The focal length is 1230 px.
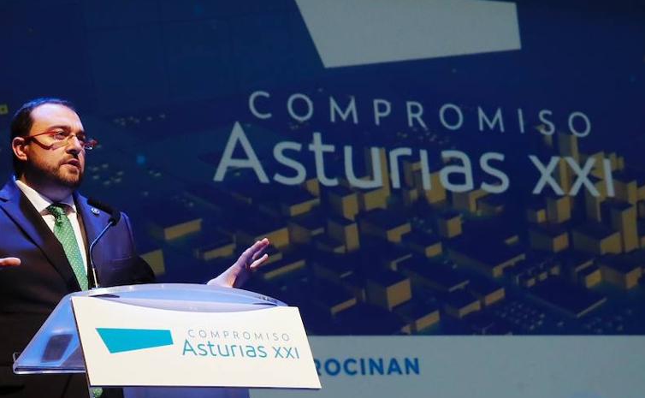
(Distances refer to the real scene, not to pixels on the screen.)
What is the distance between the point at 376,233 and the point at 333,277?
10.2 inches

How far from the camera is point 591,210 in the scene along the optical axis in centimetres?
506

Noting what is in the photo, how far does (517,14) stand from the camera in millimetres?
5166

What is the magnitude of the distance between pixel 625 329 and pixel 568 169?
692 millimetres

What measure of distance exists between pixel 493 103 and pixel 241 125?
43.8 inches

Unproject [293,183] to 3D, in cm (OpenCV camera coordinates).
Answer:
(-11, -6, 455)

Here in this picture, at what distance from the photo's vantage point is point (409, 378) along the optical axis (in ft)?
15.0

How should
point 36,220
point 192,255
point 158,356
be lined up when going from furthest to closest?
point 192,255, point 36,220, point 158,356

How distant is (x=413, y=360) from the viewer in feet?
15.1

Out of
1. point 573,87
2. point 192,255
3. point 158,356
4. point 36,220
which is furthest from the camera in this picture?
point 573,87

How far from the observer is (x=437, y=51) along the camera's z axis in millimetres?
4967

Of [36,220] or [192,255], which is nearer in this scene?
[36,220]

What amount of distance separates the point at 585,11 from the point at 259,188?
176cm

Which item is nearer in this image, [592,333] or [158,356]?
[158,356]

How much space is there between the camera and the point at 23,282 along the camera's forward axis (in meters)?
2.24

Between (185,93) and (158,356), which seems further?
(185,93)

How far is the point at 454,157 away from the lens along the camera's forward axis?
487 centimetres

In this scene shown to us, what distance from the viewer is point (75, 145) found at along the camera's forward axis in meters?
2.40

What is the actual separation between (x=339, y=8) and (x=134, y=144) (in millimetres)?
1043

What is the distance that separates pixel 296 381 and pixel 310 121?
8.94ft

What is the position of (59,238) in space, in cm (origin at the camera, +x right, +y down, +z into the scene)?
(-51, 8, 235)

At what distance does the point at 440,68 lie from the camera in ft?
16.3

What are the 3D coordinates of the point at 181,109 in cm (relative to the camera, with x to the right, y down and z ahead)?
(-51, -32, 442)
